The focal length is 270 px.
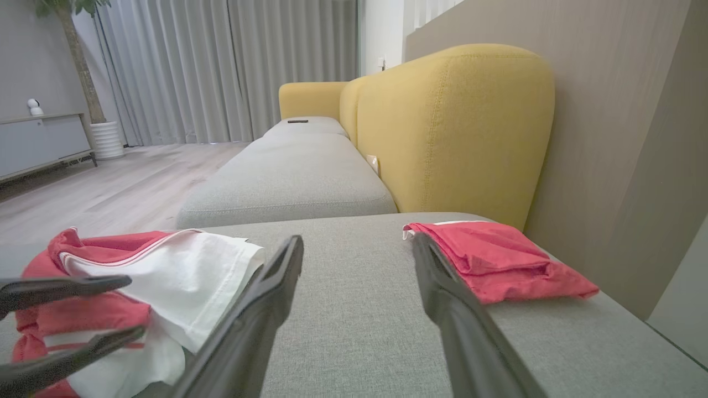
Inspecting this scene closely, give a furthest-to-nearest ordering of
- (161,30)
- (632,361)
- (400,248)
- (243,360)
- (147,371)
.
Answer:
(161,30)
(400,248)
(632,361)
(147,371)
(243,360)

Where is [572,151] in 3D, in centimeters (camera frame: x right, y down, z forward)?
(47.4, -15.1, 57.9)

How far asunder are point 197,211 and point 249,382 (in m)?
0.68

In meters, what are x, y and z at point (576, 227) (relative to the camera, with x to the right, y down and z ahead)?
(0.484, 0.014, 0.583)

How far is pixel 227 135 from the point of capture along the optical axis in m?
3.62

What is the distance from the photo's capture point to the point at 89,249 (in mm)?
238

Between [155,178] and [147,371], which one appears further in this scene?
[155,178]

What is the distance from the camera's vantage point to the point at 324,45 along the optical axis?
3.34 meters

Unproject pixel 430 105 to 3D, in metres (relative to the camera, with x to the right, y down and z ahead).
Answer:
(0.162, -0.245, 0.575)

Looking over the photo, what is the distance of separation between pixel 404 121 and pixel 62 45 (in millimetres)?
3729

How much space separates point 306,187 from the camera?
709 mm

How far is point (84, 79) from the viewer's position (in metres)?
2.56

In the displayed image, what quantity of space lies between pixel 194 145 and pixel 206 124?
0.31 meters

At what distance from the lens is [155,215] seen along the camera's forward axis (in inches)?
57.60

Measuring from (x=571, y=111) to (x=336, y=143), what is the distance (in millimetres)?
884

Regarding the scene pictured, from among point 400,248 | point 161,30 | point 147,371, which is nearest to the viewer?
point 147,371

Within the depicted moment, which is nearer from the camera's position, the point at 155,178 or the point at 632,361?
the point at 632,361

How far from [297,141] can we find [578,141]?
1045 millimetres

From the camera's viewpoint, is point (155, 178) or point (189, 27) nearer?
point (155, 178)

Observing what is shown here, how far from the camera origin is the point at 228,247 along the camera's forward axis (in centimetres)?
27.6

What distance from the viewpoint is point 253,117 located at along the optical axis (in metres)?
3.58

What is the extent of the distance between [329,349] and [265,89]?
385.4cm

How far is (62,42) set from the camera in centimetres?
243.1
